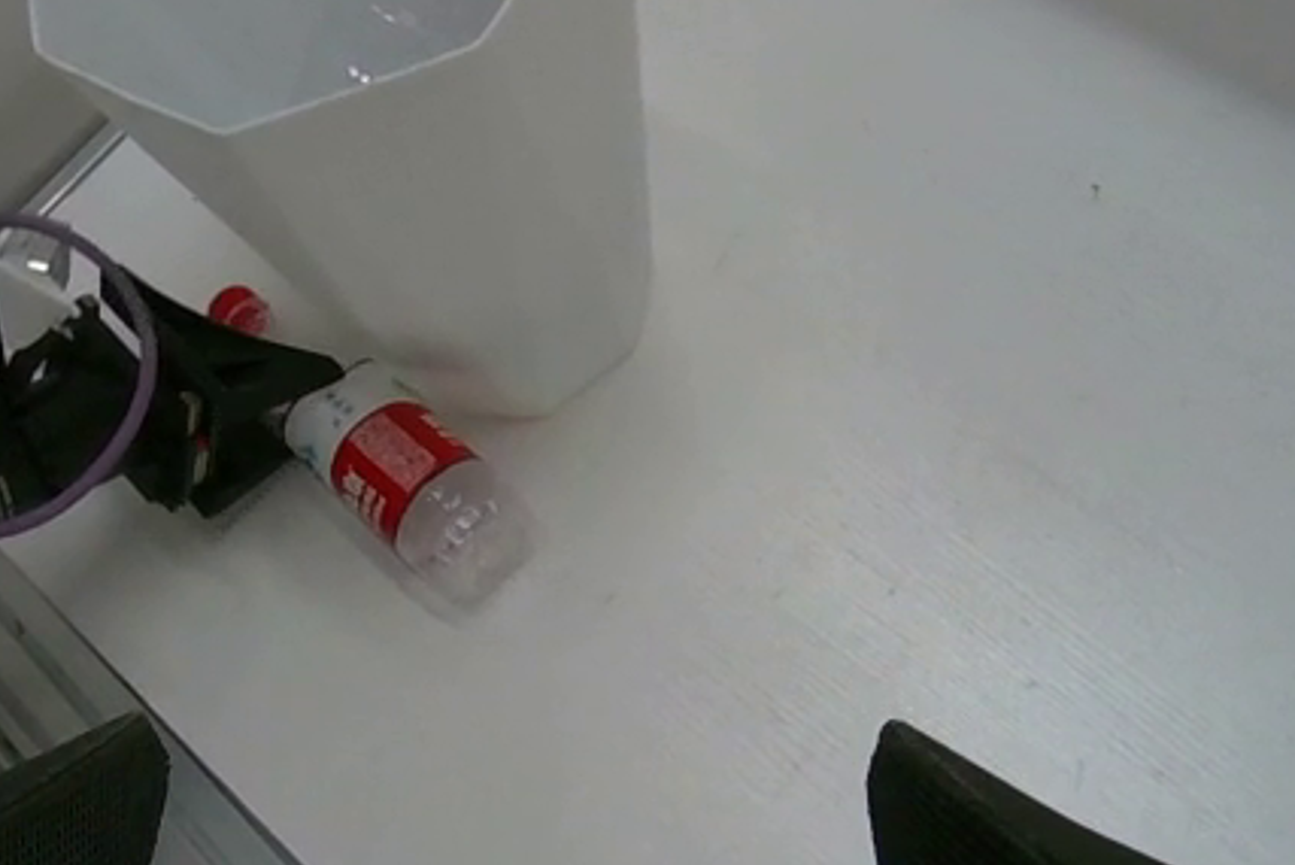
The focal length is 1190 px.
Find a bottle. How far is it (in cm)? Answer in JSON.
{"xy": [410, 478], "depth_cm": 57.5}
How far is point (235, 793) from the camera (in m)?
0.620
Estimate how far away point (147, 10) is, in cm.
46.4
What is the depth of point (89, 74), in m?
0.411
